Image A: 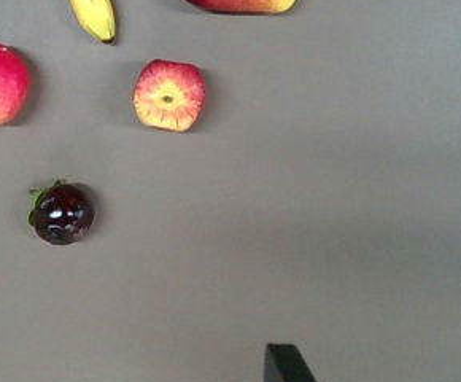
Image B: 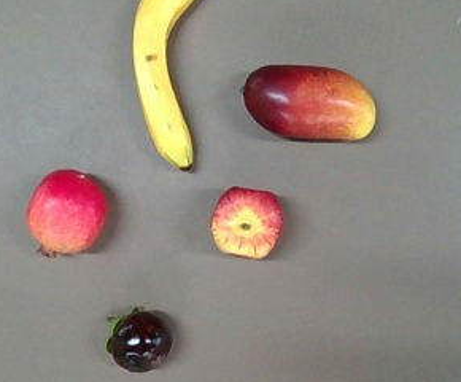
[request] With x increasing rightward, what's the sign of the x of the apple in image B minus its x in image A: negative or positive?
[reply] positive
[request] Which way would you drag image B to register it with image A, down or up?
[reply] up
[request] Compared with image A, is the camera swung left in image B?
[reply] yes
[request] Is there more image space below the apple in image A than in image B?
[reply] yes
